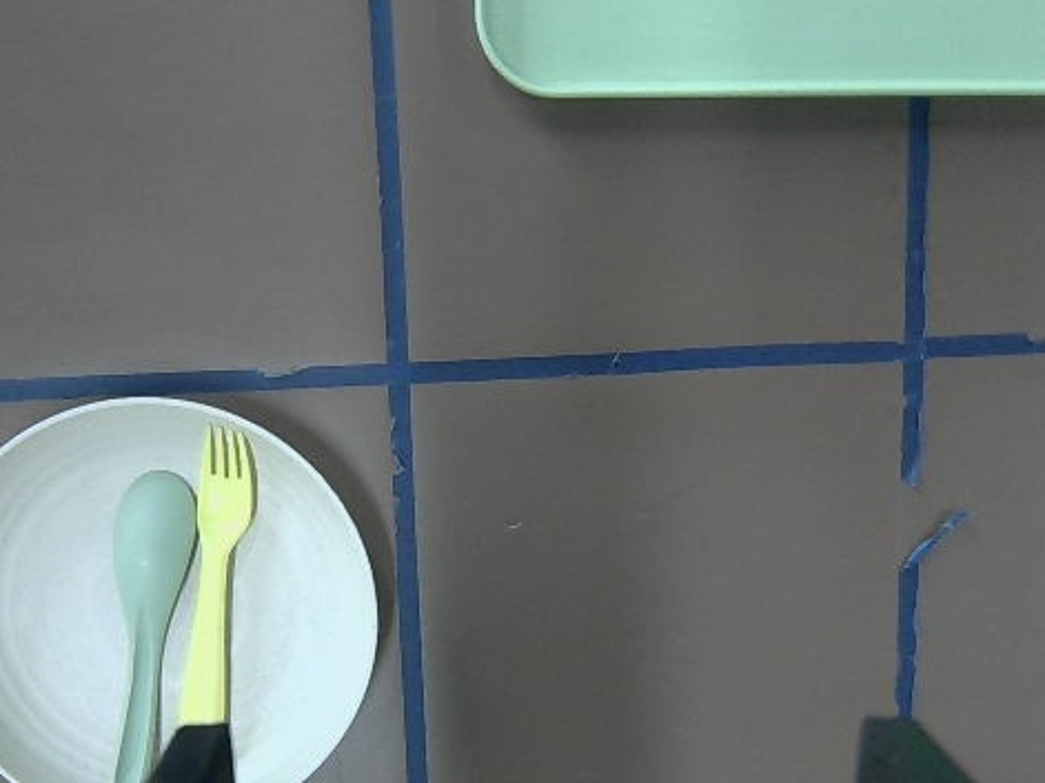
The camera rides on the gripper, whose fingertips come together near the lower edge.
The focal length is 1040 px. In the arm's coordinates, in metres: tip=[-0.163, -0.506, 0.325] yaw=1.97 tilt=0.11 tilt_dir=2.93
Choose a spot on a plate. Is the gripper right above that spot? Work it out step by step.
Plate: at (23, 617)
Spot straight below the gripper: (467, 499)
Error right in the picture: about -0.205 m
Error up in the picture: about -0.049 m
Picture right, in the arm's axes = (cos(yaw), sin(yaw)) = (cos(1.97), sin(1.97)) = (-0.389, 0.921)
Picture up, in the arm's axes = (-sin(yaw), cos(yaw)) = (-0.921, -0.389)
Move = error right * picture right + error up * picture up = -0.205 * (-0.389, 0.921) + (-0.049) * (-0.921, -0.389) = (0.125, -0.170) m
Goal = tip + move = (-0.163, -0.506) + (0.125, -0.170) = (-0.038, -0.676) m
Distance to move = sqrt(0.125^2 + (-0.170)^2) = 0.211 m
Lined up (within 0.02 m)? 0.211 >= 0.02, so no
